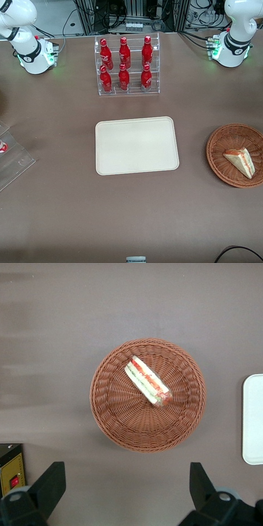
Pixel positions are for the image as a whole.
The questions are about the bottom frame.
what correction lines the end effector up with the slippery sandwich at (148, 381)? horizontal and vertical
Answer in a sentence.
The lateral and vertical move bringing the gripper in line with the slippery sandwich at (148, 381) is 0.022 m to the right and 0.034 m up.
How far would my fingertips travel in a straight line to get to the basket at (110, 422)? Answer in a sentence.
From the end effector fingertips to the basket at (110, 422) it is 0.420 m.
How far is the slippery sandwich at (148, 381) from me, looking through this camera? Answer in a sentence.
From where the picture was taken, the slippery sandwich at (148, 381) is about 0.485 m away.
